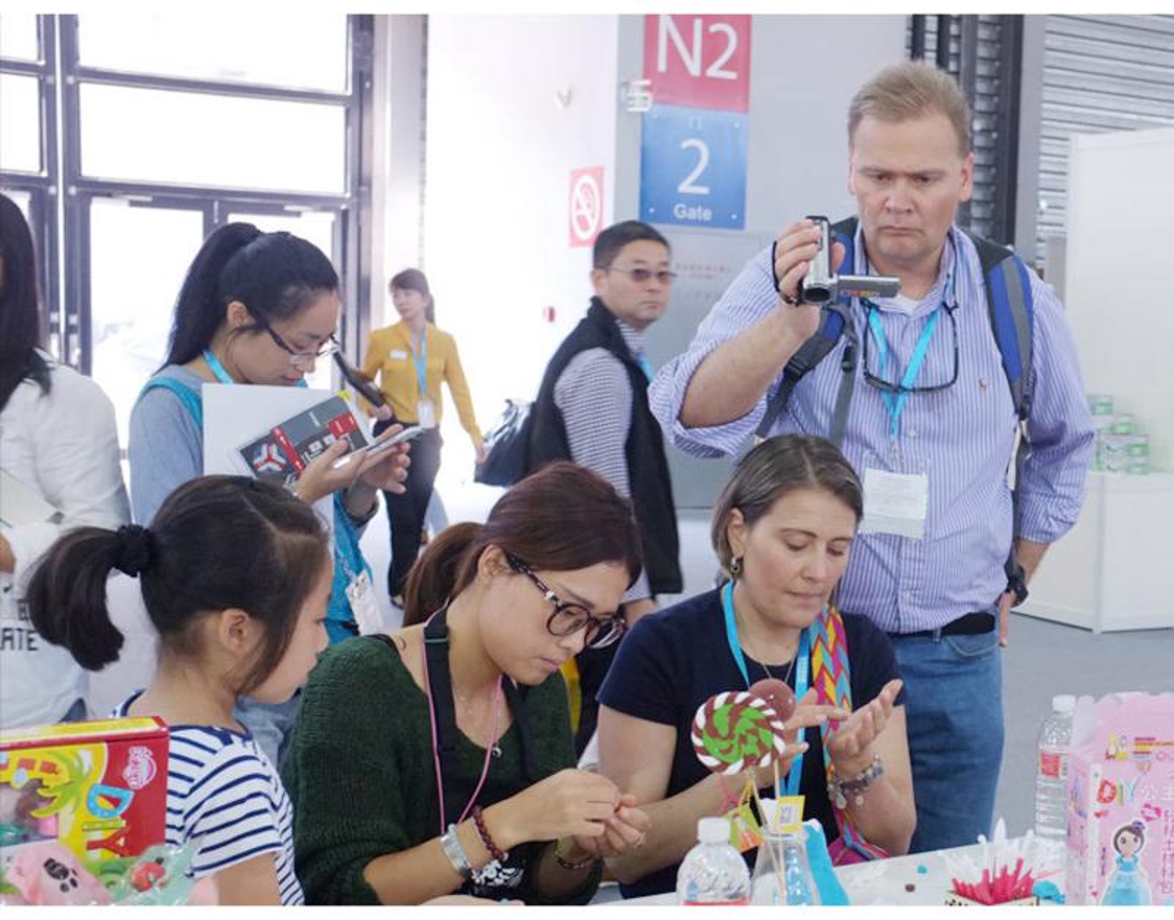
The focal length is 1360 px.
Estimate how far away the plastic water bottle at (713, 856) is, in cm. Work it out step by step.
Edge pixels: (713, 817), (713, 905)
True size ~ 9.3 cm
Apparent size = 905 - 817 = 88 px
Depth = focal length * true size / apparent size = 1360 * 9.3 / 88 = 143.7 cm
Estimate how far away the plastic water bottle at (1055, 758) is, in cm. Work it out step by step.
Edge pixels: (1059, 694), (1048, 839)
True size ~ 19.2 cm
Apparent size = sqrt((1059 - 1048)**2 + (839 - 694)**2) = 145 px
Depth = focal length * true size / apparent size = 1360 * 19.2 / 145 = 180.1 cm
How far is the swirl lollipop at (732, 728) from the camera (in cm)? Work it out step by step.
Edge pixels: (690, 733), (784, 733)
True size ~ 11.5 cm
Apparent size = 784 - 690 = 94 px
Depth = focal length * true size / apparent size = 1360 * 11.5 / 94 = 166.4 cm
